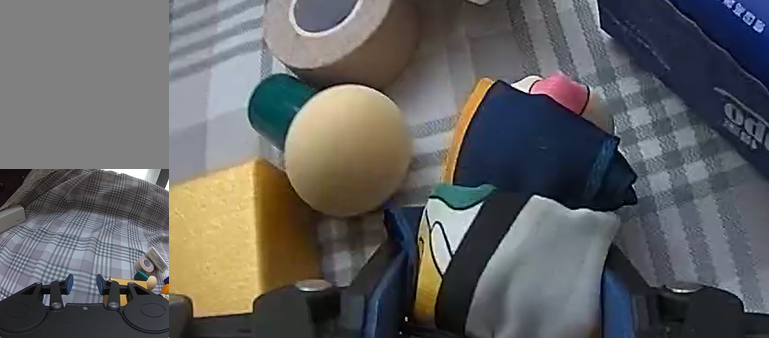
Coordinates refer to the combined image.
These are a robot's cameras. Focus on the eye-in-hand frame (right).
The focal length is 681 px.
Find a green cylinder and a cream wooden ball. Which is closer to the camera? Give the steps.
Green cylinder: at (275, 108), depth ≈ 20.8 cm
Cream wooden ball: at (348, 150), depth ≈ 18.0 cm
Comparison: 18.0 < 20.8
Closer to the camera: cream wooden ball
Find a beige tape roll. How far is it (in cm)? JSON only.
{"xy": [338, 17], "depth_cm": 21.4}
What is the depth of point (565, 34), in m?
0.22
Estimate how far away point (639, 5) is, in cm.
16.7
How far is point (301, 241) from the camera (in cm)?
19.2
